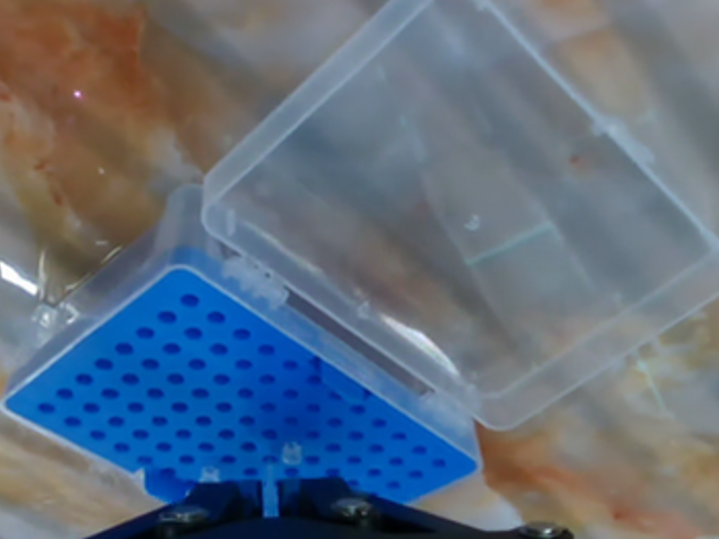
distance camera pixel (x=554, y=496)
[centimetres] 36.6
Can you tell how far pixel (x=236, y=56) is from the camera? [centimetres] 22.5
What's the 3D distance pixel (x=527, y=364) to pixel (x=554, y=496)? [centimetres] 8.1
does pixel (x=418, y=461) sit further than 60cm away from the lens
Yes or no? no
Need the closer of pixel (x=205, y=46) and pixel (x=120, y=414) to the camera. pixel (x=205, y=46)
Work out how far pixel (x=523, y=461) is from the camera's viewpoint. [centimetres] 35.0
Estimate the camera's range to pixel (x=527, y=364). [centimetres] 31.0
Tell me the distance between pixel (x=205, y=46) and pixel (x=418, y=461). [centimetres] 14.1
